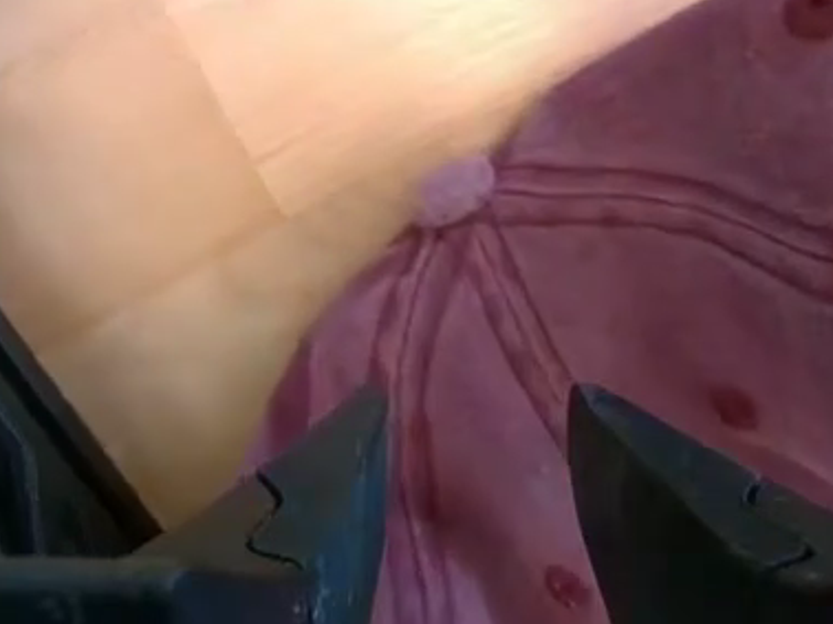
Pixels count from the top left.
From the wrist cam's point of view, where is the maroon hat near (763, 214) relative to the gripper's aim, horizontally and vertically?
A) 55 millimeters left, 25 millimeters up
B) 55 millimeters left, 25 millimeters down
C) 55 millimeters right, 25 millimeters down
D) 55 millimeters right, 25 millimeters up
D
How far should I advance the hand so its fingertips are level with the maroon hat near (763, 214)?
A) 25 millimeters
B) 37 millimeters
A
